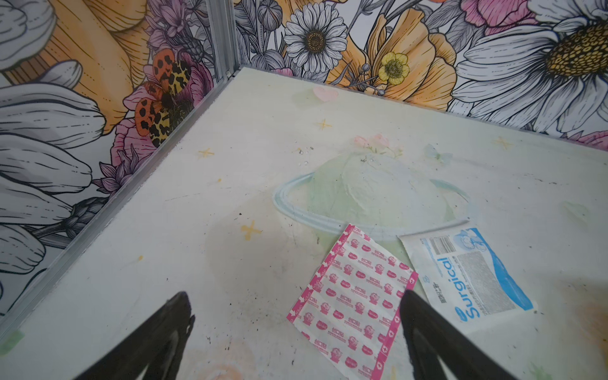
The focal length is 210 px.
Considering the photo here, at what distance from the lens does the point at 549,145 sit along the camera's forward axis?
0.397m

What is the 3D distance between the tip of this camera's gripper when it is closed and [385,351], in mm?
154

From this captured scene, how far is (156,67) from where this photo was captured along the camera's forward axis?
1.076 feet

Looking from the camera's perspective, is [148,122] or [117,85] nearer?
[117,85]

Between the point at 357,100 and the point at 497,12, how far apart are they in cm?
24.1

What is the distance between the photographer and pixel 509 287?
9.01 inches

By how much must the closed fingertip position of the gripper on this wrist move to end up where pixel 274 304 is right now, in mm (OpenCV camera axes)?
(-22, 58, 112)

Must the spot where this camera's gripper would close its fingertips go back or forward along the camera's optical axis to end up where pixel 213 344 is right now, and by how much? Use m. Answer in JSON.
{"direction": "forward", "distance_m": 0.090}

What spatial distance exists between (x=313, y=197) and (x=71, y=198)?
0.962ft

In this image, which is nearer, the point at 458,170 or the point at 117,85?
the point at 117,85

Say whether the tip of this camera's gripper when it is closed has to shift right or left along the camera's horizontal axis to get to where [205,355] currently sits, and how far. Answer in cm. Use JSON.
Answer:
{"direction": "left", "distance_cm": 7.7}

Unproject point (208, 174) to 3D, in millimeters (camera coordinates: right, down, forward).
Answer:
(-121, -11, 290)

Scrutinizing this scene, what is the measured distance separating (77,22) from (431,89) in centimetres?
55.9

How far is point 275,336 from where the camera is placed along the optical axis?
191 mm

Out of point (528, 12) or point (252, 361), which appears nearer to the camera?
point (252, 361)

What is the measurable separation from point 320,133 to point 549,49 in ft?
1.320

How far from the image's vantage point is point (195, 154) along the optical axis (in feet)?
1.015

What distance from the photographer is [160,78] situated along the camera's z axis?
0.341 metres

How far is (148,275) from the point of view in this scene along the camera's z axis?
21.1 cm

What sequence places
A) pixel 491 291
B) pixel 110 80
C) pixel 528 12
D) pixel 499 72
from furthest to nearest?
pixel 499 72
pixel 528 12
pixel 110 80
pixel 491 291

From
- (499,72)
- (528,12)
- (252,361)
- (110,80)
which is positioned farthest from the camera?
(499,72)

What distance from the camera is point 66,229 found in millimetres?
259

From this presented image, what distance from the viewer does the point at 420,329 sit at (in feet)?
0.270

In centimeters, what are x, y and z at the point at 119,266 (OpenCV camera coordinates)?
(-17.8, 7.8, 21.4)

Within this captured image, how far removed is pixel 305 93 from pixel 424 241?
324 mm

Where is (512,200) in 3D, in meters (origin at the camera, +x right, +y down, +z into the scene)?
(0.313, 0.024, 0.310)

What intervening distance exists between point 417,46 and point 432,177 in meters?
0.246
